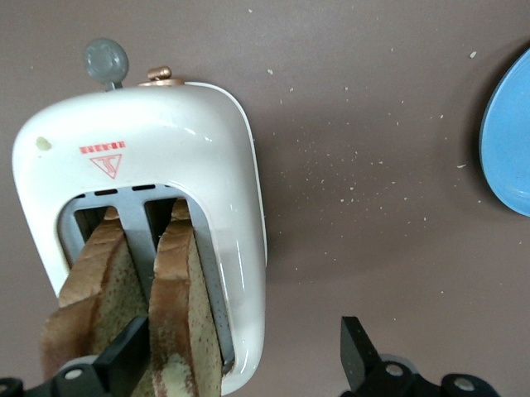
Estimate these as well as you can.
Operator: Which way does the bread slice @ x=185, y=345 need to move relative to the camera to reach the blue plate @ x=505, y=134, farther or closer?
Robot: farther
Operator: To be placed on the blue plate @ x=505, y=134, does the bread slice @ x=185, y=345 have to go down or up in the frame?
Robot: up
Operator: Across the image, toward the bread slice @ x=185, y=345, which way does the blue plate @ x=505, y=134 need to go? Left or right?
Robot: left
